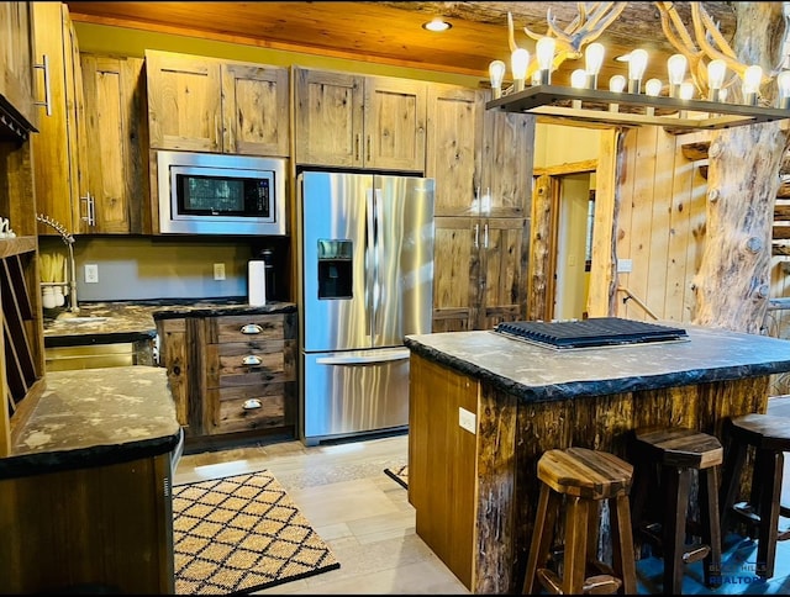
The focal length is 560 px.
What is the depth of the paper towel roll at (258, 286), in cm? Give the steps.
Edges: (256, 259), (256, 307)
Real size ≈ 31.2 cm
Size in pixels = 307 - 259 = 48 px
Depth = focal length * real size / size in pixels = 560 * 31.2 / 48 = 364.0 cm
